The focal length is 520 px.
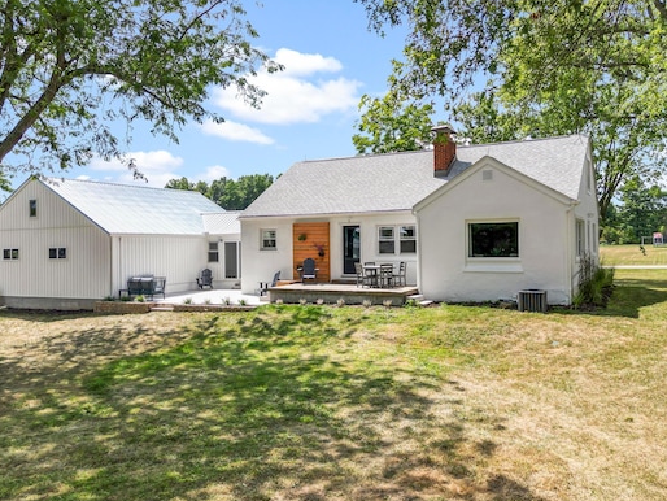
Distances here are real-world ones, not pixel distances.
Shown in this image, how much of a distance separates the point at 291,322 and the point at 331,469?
8915mm

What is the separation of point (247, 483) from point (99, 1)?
32.7ft

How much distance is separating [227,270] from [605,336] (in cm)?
1625

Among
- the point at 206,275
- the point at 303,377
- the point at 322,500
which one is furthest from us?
the point at 206,275

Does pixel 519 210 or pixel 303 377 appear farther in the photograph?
pixel 519 210

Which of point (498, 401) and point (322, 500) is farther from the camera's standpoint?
point (498, 401)

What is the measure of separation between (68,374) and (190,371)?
255 cm

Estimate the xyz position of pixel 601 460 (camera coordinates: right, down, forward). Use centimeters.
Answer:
(287, 224, 566)

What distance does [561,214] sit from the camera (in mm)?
14152

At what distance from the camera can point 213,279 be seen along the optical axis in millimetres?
23578

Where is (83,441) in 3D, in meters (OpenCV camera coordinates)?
(-3.02, 2.31, 6.33)

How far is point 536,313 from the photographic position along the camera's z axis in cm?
1352

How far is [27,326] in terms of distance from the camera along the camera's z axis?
17.4 m

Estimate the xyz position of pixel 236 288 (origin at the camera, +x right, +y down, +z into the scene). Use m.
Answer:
(-4.23, 1.66, 22.77)

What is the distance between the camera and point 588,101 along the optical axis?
2045 cm

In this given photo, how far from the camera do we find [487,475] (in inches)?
205

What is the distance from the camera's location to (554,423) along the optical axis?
6.82m

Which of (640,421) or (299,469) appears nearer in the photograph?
(299,469)

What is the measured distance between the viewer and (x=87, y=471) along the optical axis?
5.37m

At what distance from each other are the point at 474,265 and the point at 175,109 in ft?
30.4

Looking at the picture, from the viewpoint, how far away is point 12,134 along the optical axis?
36.9 ft

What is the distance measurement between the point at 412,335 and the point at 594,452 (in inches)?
252

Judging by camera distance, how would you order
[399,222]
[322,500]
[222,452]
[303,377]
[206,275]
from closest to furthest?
[322,500] → [222,452] → [303,377] → [399,222] → [206,275]
